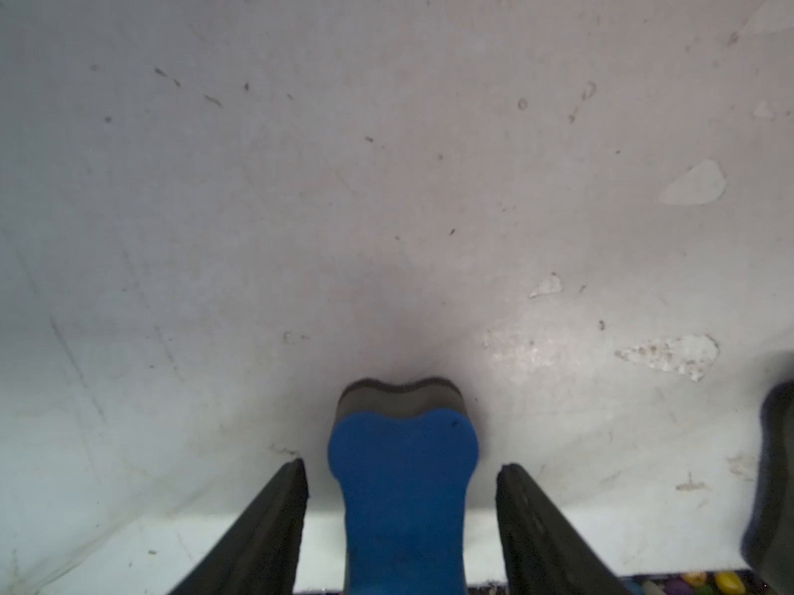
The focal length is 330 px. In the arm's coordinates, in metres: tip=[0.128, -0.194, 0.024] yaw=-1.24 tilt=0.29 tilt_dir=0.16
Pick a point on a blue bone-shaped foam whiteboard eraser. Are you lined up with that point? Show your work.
Blue bone-shaped foam whiteboard eraser: at (403, 515)
Spot straight below the gripper: (407, 482)
Gap right in the image ≈ -0.001 m
Gap up in the image ≈ -0.001 m
Image right, in the arm's axes = (cos(yaw), sin(yaw)) = (cos(-1.24), sin(-1.24)) = (0.325, -0.946)
Image up, in the arm's axes = (-sin(yaw), cos(yaw)) = (0.946, 0.325)
Move = gap right × image right + gap up × image up = -0.001 × (0.325, -0.946) + (-0.001) × (0.946, 0.325) = (-0.001, 0.001) m
Target = tip + move = (0.128, -0.194) + (-0.001, 0.001) = (0.127, -0.193) m
Length of the move = √((-0.001)² + 0.001²) = 0.001 m
Lined up (within 0.02 m)? 0.001 < 0.02, so yes
